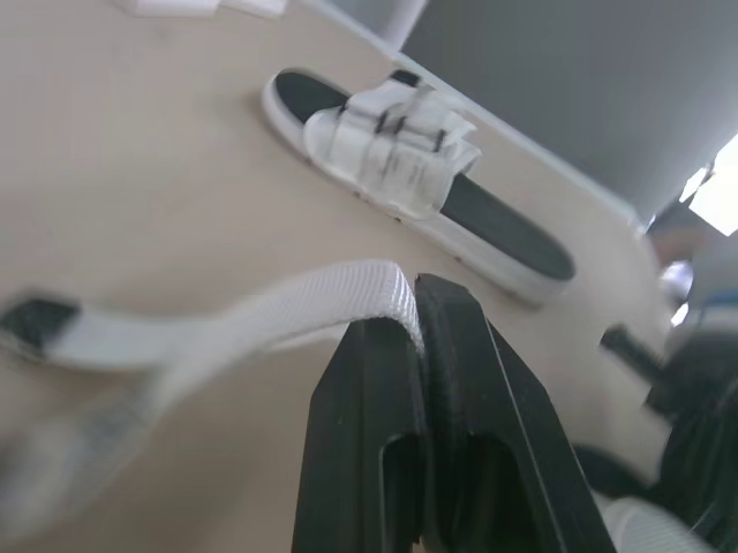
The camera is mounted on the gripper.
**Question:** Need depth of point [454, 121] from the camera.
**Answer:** 32.2 centimeters

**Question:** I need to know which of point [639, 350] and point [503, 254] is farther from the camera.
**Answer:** point [503, 254]

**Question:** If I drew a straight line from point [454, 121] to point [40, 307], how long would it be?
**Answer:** 26.7 centimeters

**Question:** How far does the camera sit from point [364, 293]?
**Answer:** 7.5 centimeters

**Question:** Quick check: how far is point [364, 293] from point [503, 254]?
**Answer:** 25.8 centimeters

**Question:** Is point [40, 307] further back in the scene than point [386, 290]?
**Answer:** yes

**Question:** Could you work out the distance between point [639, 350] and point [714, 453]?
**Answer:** 5.4 centimeters

